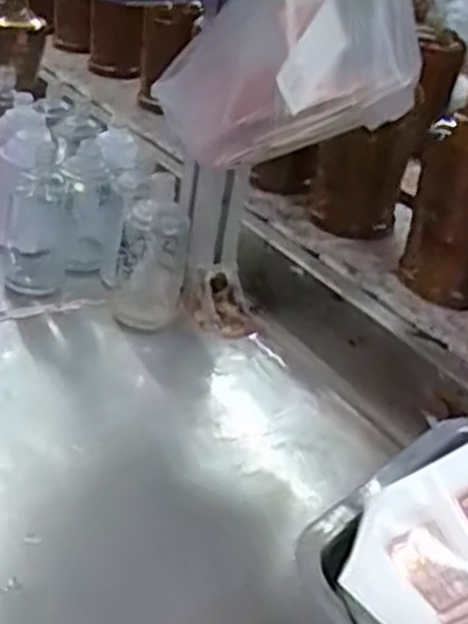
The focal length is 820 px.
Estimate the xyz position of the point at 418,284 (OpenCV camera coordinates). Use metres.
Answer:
(0.162, -0.025, 0.741)

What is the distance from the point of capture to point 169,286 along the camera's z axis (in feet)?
2.26

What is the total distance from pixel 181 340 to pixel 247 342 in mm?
54

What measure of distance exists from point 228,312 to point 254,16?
0.874ft

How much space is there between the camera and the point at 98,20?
1.17m

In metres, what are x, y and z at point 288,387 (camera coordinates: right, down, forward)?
(0.040, 0.055, 0.638)

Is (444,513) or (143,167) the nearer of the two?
(444,513)

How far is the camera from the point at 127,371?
616mm

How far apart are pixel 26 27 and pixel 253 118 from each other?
16.38 inches

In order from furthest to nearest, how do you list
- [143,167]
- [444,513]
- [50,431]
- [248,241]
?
[248,241], [143,167], [50,431], [444,513]

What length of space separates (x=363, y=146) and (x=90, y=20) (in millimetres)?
613

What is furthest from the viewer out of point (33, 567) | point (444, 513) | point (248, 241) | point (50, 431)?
point (248, 241)

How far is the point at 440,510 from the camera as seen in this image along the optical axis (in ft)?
1.41

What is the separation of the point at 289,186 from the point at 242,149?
0.35 m

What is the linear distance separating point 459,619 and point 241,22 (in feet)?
1.18

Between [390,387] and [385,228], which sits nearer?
[390,387]

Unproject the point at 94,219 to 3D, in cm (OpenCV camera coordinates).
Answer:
(-13.2, -8.7, 76.9)

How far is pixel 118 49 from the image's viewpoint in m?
1.17

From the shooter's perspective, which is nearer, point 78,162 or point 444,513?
point 444,513

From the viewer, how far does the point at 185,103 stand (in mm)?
581

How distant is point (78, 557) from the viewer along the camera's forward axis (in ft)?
1.60

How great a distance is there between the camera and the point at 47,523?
0.49m

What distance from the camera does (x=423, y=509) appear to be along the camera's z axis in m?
0.43
